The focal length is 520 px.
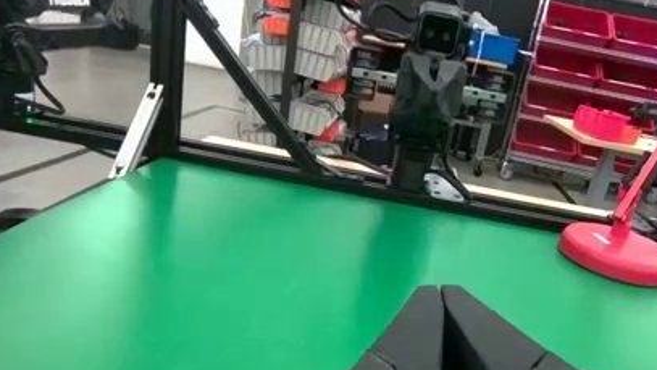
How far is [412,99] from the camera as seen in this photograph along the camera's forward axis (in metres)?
0.56

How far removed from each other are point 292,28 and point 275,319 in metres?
2.45

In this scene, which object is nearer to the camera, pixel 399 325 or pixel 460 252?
pixel 399 325

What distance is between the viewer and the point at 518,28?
4249mm

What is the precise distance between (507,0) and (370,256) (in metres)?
4.28

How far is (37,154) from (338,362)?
11.569 ft

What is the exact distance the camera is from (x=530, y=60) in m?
4.12

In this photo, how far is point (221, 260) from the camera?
507 mm

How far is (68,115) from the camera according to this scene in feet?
2.84

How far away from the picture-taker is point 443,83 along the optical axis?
1.751ft

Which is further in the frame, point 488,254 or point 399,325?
point 488,254

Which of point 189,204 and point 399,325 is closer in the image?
point 399,325

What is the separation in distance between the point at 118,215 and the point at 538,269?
47.4 centimetres

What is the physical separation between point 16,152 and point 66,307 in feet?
11.26

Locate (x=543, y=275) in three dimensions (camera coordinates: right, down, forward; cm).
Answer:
(24.8, 10.4, 57.4)

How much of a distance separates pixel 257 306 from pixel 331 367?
3.76 inches

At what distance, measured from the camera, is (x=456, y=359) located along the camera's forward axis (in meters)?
0.08

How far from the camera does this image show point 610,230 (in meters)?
0.67

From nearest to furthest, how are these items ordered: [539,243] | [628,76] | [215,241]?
[215,241]
[539,243]
[628,76]

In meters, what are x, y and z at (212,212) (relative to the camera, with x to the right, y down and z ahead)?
(-0.131, 0.032, 0.616)

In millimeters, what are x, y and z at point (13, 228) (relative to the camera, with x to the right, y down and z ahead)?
(-286, 41, 507)

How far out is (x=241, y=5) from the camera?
5221 millimetres

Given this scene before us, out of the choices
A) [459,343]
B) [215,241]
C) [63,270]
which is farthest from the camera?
[215,241]
